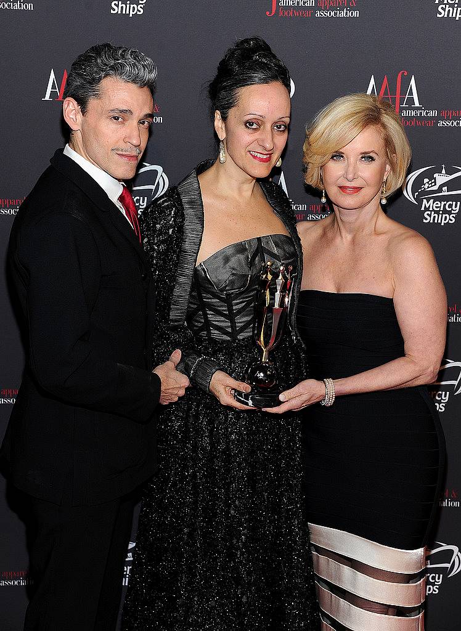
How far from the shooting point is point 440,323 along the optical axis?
223cm

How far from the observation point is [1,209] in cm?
276

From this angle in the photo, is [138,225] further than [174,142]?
No

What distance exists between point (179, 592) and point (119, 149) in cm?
142

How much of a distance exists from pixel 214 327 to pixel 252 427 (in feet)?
1.17

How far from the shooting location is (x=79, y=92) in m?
1.89

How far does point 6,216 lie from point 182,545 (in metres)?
1.49

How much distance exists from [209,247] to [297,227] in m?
0.50

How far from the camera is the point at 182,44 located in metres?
2.68

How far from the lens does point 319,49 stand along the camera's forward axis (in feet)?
8.96

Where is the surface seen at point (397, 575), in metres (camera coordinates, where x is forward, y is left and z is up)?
(2.28, -0.56, -0.87)

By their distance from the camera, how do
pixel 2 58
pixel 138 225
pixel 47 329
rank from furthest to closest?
pixel 2 58 > pixel 138 225 > pixel 47 329

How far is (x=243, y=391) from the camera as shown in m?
2.10

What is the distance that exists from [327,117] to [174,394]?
106 cm

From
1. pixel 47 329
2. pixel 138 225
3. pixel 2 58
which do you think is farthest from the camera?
pixel 2 58

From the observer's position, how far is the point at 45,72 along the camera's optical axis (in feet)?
8.72

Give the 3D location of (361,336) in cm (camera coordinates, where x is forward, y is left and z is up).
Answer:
(228, -44, -7)

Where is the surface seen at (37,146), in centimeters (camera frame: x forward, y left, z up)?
(272, 77, 68)

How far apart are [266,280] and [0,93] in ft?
4.60

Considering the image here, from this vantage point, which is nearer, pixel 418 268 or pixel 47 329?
pixel 47 329

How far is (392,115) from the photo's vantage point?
2.30m

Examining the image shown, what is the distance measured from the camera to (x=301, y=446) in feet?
7.91

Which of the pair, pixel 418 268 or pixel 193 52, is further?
pixel 193 52
